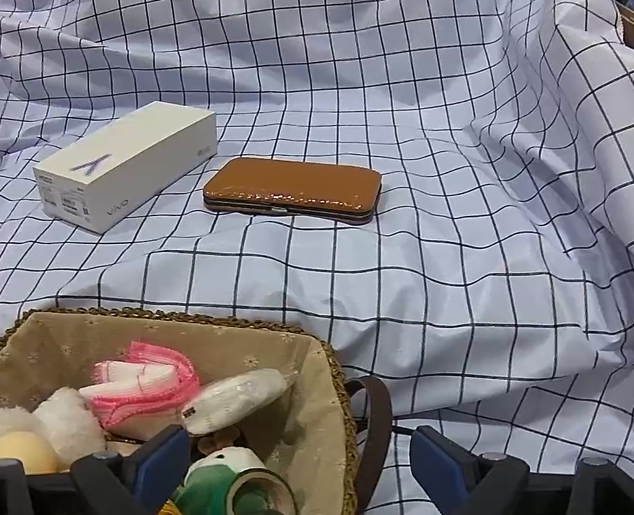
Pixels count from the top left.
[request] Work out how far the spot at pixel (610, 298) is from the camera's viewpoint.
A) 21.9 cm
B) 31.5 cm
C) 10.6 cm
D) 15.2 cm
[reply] B
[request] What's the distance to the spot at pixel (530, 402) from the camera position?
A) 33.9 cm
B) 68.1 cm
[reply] A
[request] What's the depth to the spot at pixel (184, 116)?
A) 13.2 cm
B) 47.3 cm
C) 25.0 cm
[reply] B
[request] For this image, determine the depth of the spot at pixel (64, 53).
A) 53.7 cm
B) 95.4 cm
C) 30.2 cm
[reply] A
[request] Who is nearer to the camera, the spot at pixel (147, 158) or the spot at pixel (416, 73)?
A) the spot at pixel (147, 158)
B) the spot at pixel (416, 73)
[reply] A
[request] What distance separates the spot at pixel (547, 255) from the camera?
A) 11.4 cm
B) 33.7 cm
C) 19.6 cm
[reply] B
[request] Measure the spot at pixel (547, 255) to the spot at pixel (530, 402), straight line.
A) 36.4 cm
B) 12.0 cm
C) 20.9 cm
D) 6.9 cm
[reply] B
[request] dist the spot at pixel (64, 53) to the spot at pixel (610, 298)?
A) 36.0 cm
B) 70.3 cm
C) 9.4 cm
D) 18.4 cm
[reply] B
